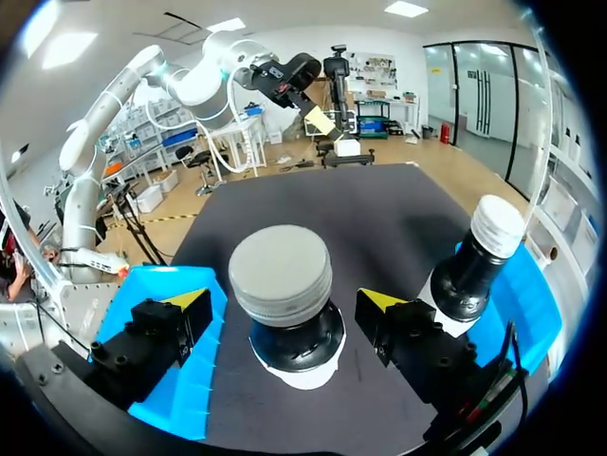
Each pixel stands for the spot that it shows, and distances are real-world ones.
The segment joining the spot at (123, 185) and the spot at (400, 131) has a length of 4.5 m.
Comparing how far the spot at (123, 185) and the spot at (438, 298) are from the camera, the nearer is the spot at (438, 298).
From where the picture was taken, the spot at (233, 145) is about 2.6 m away.
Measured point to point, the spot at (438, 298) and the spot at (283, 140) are 4.0 m apart.
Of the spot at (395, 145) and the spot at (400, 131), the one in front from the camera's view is the spot at (395, 145).
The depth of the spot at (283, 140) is 3.8 m.
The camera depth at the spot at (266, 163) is 2.8 m.
